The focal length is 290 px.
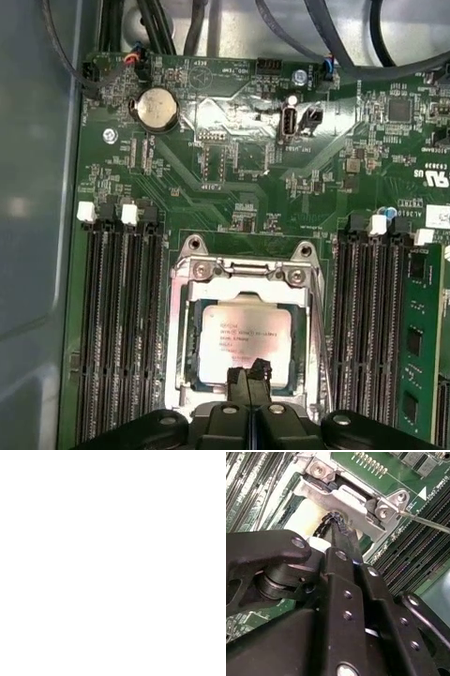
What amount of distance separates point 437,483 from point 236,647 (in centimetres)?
15.0

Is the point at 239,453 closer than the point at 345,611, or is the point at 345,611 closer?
the point at 345,611

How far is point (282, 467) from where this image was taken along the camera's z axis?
0.16 m

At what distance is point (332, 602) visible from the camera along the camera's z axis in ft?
0.29

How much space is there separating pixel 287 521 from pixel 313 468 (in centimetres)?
3.5

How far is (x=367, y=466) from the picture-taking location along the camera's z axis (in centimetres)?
16.4

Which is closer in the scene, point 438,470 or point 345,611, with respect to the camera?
point 345,611

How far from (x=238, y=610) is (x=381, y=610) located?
51mm

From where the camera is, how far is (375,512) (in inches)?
6.83

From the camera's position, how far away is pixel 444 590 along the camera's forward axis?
0.675 ft

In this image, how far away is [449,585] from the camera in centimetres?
20.5

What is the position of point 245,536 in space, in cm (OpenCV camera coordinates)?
(-3.3, -1.0, 10.2)

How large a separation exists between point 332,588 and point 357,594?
0.033 ft

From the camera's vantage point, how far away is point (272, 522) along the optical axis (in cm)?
17.7

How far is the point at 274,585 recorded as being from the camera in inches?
4.43

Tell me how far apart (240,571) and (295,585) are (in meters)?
0.03

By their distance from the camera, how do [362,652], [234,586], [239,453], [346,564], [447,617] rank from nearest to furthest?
[362,652]
[234,586]
[346,564]
[239,453]
[447,617]

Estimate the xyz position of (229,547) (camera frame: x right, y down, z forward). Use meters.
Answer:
(-0.035, -0.005, 0.091)

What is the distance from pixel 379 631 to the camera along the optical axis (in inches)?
3.92

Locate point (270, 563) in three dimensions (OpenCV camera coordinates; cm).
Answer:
(-2.4, 0.0, 10.2)

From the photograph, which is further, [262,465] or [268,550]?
[262,465]

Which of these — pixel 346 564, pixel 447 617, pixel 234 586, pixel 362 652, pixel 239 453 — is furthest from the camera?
pixel 447 617
